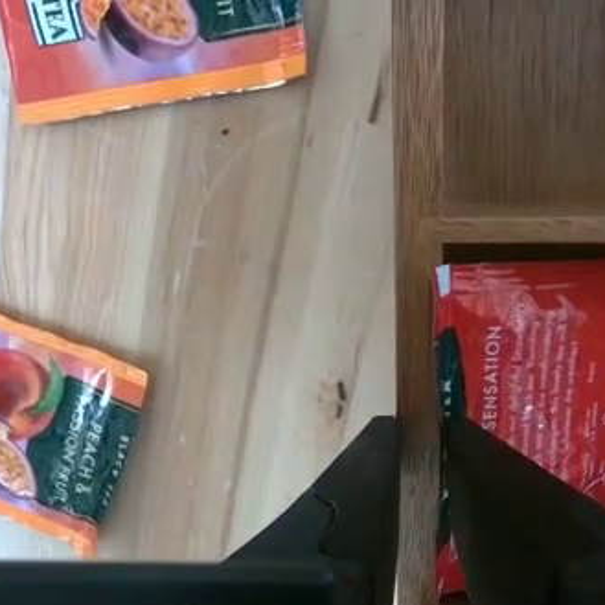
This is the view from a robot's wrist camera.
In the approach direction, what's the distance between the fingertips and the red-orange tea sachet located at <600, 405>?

0.008 metres

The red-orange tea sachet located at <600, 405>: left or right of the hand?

right

